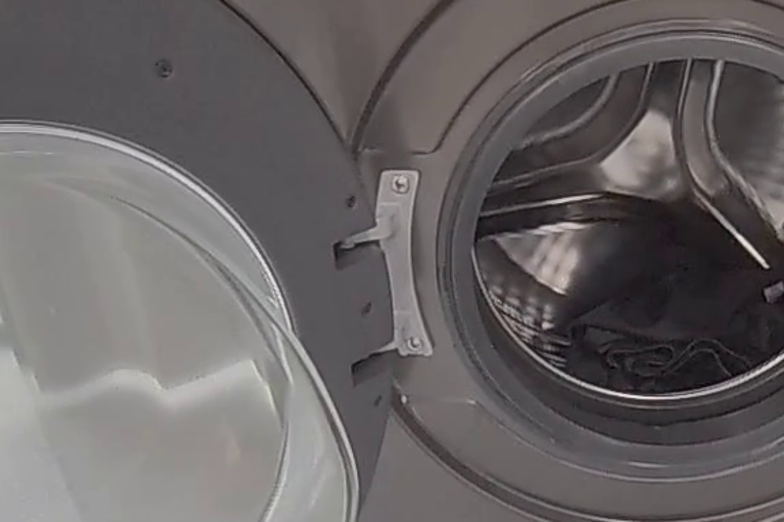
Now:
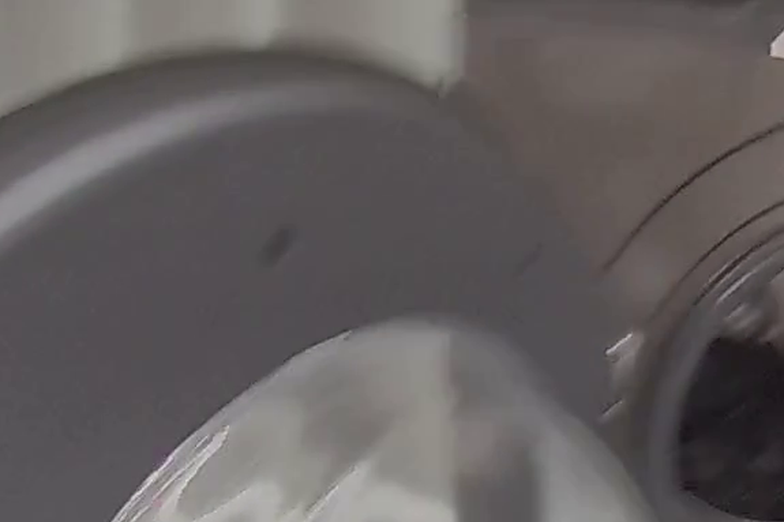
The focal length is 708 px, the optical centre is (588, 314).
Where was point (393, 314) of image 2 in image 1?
out of view
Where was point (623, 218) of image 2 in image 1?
[386, 48]
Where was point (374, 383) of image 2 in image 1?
out of view
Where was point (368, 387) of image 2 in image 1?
out of view
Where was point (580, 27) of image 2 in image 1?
out of view
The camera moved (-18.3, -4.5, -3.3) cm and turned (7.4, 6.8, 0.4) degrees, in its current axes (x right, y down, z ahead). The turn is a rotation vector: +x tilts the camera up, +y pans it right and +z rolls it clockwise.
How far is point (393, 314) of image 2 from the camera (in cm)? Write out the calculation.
Match in image 1: out of view, so can't triangulate
Depth by eye ≈ 22.1 cm
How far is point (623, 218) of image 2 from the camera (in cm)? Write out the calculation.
Match in image 1: (386, 48)
Lens distortion: too large to triangulate
Depth by eye ≈ 41.8 cm
